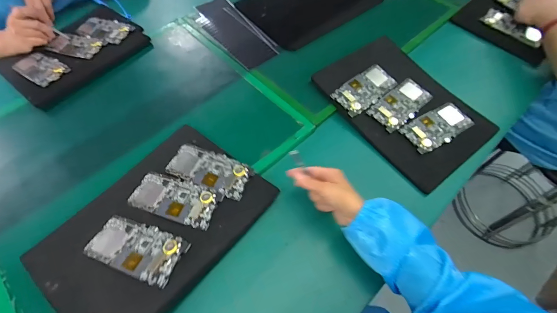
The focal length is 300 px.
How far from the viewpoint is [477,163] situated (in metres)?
0.628

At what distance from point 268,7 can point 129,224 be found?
2.203 feet

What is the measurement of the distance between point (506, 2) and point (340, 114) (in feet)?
2.296

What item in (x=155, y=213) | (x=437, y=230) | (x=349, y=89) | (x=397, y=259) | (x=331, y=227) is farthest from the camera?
(x=437, y=230)

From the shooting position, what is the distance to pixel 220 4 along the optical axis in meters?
0.853

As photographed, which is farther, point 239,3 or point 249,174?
point 239,3

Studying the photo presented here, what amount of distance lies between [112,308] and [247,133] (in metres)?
0.378

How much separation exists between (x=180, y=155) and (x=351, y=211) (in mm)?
335

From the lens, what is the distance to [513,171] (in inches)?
52.29

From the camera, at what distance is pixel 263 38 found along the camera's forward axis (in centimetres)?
76.6

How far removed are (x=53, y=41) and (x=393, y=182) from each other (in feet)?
2.872

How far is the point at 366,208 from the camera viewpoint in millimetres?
438

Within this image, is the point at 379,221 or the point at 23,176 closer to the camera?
the point at 379,221

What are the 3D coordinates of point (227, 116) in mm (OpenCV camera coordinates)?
(-113, -87, 655)

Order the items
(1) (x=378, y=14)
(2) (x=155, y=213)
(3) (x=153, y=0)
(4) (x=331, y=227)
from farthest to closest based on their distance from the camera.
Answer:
(3) (x=153, y=0) > (1) (x=378, y=14) > (4) (x=331, y=227) > (2) (x=155, y=213)

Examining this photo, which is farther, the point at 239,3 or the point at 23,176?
the point at 239,3

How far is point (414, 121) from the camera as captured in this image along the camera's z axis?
0.630 metres

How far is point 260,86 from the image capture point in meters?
0.679

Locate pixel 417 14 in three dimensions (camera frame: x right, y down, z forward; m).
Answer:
(0.364, -0.374, 0.784)

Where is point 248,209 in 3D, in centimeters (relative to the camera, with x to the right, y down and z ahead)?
(-5.3, 9.3, 52.2)

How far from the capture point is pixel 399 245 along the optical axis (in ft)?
1.381

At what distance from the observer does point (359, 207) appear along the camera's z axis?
0.443 meters

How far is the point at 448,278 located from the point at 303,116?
1.244 ft
